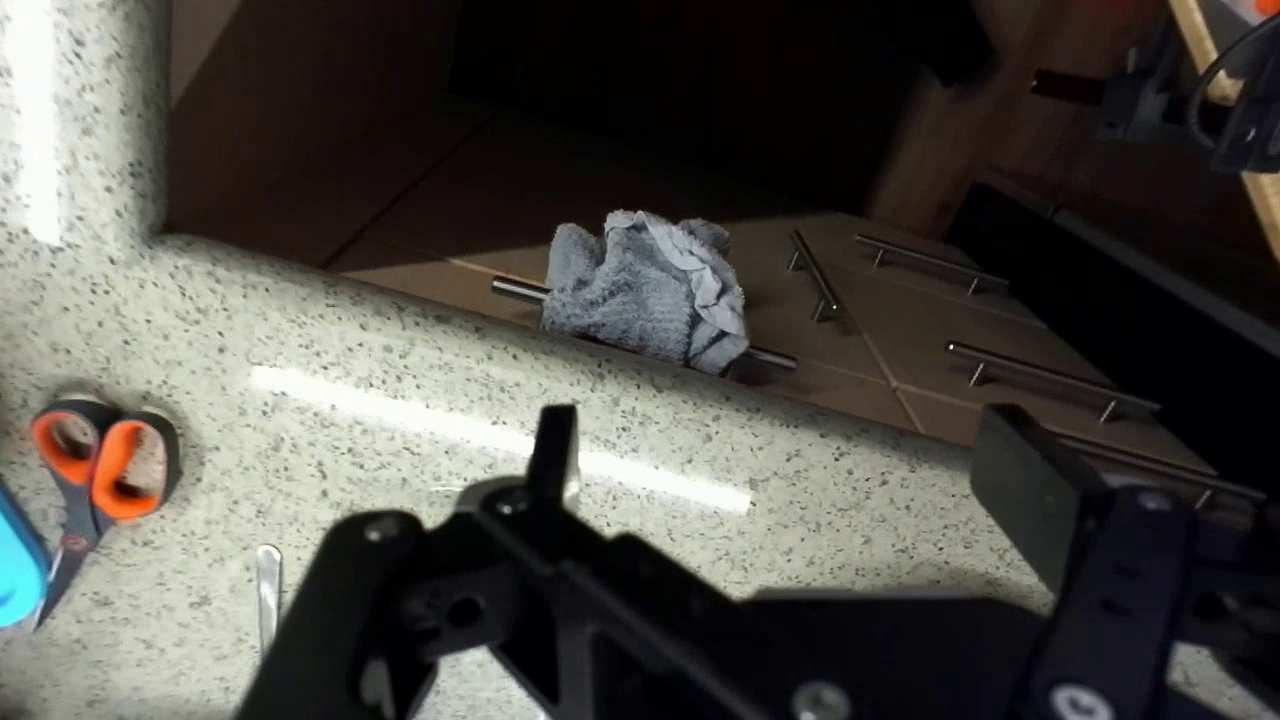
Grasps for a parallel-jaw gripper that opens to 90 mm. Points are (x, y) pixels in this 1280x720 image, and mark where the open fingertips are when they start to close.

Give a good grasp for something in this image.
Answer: [[37, 457], [197, 488]]

